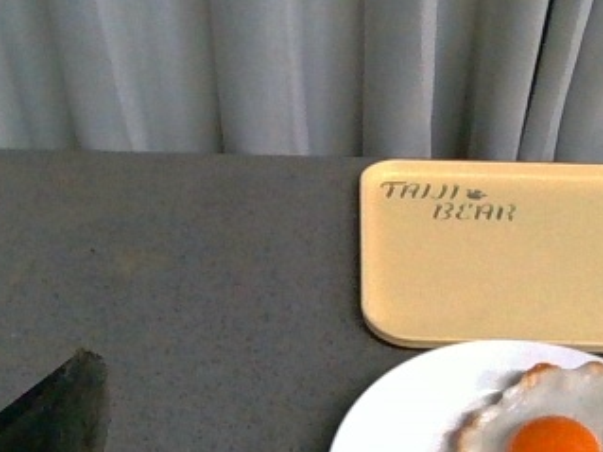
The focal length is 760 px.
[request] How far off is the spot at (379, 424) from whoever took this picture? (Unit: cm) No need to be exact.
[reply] The distance between the camera and the spot at (379, 424) comes out to 38 cm.
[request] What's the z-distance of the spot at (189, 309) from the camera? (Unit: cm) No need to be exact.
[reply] The spot at (189, 309) is at a depth of 50 cm.
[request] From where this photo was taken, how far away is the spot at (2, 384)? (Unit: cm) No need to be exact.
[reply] Along the camera's viewing axis, the spot at (2, 384) is 45 cm out.
